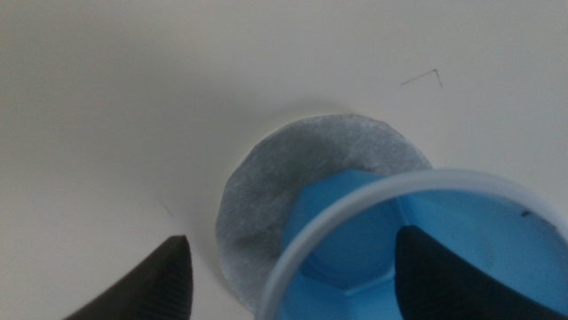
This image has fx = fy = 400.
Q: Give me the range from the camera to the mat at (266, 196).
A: Approximately 146 millimetres.
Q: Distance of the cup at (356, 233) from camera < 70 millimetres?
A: No.
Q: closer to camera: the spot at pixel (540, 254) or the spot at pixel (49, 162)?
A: The closer one is the spot at pixel (49, 162).
